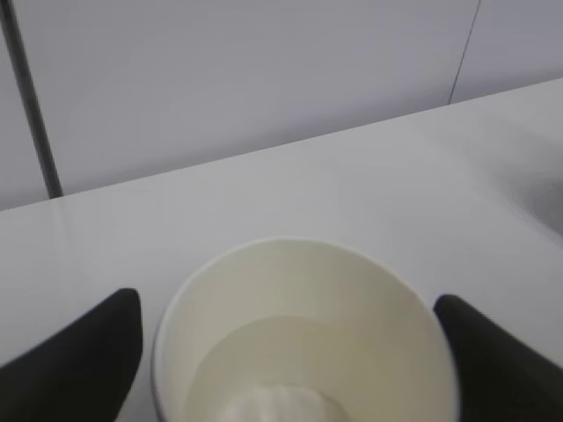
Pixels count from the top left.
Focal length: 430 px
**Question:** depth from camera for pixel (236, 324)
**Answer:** 14.9 cm.

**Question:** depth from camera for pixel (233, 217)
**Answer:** 27.8 cm.

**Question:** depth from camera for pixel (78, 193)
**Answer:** 28.8 cm.

